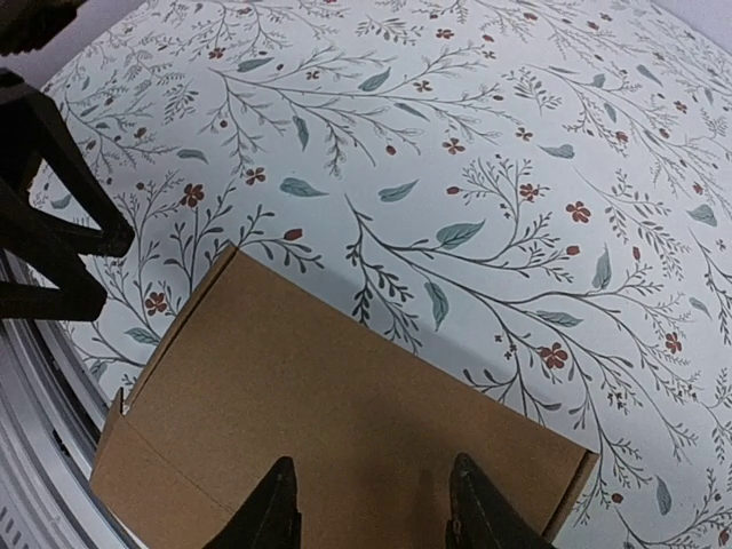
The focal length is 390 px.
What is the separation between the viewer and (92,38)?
0.370m

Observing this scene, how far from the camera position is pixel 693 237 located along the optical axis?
213 mm

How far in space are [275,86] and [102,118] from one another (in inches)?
6.89

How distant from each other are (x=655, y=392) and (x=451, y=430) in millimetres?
145

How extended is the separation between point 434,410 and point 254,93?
26.3 centimetres

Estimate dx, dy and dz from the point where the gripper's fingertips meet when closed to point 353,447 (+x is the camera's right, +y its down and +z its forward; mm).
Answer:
(-6, 12, 41)

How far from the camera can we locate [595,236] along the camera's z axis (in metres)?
0.217

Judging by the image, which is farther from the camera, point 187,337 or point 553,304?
point 553,304

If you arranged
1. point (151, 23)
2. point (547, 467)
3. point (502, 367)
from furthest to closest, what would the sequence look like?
1. point (151, 23)
2. point (502, 367)
3. point (547, 467)

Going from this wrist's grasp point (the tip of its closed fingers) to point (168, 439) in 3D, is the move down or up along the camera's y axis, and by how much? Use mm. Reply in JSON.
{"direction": "down", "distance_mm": 18}

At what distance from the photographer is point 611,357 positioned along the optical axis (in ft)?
0.621

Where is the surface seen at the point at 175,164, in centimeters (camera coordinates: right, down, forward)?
(-14.1, -7.9, 25.5)

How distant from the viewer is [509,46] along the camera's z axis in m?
0.288

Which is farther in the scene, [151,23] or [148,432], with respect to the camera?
[151,23]

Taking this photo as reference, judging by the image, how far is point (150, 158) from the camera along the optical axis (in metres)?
0.261

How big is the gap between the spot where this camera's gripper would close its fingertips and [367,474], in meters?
0.043

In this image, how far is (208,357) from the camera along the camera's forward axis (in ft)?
0.493

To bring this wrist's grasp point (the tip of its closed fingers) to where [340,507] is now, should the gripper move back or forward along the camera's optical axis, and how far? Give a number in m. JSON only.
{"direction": "forward", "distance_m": 0.034}

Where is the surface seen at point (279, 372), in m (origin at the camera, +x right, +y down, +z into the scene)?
(-0.034, 0.039, 0.146)

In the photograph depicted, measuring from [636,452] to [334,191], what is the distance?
0.785 ft

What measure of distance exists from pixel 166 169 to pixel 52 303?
17.9cm

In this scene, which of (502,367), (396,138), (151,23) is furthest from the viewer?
(151,23)

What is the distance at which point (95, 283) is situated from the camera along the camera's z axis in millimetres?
109

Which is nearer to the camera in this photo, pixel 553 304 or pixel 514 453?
pixel 514 453

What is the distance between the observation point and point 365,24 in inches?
12.04

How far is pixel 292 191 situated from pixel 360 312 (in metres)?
0.090

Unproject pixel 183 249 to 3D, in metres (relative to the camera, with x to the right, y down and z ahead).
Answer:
(-0.116, -0.014, 0.228)
